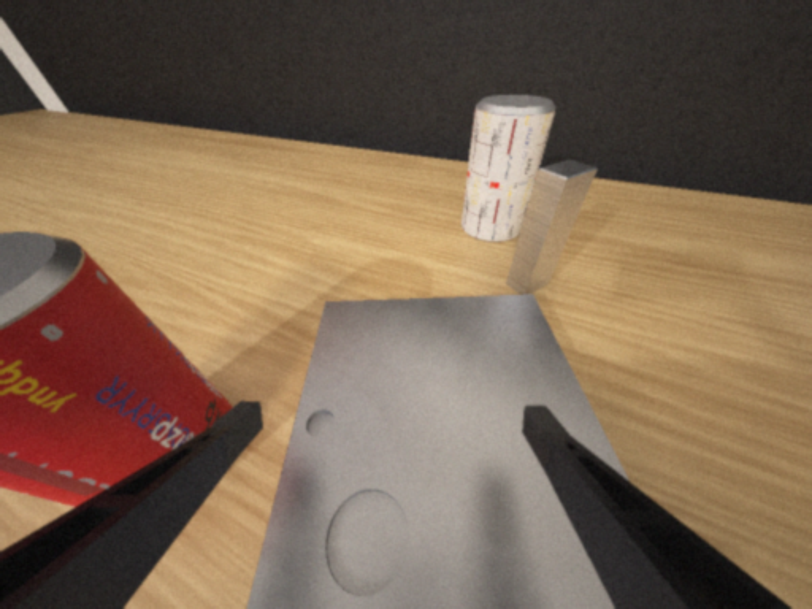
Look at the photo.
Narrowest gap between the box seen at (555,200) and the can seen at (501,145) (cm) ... 5.2cm
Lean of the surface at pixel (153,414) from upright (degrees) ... 0°
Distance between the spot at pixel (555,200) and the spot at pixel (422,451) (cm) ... 17.3cm
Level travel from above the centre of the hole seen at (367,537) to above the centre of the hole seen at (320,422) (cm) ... 5.6cm
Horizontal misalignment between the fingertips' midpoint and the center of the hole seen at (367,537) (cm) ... 3.4cm
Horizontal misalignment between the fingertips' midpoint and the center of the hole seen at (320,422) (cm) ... 4.3cm
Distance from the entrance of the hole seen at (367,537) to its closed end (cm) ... 0.4cm
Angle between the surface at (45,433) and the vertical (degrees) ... 0°
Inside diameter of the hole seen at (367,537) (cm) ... 3.4cm
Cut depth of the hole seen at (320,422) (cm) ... 0.5cm
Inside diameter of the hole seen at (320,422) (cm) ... 1.5cm
